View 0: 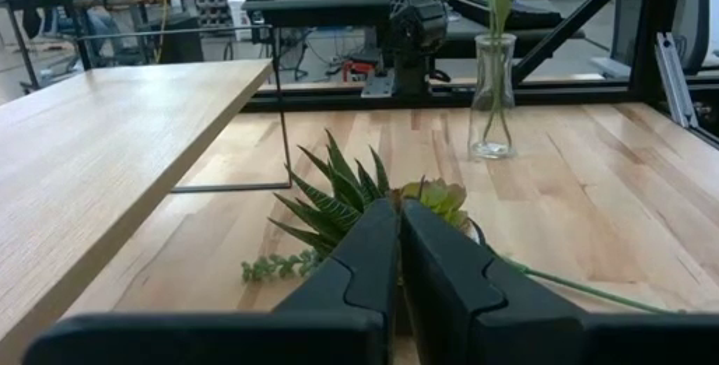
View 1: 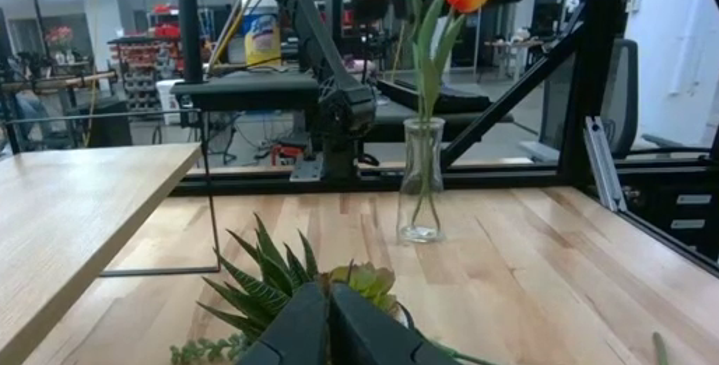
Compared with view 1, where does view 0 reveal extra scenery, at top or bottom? Bottom
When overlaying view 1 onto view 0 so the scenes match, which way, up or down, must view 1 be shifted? Up
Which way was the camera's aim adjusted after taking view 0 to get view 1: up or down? Up
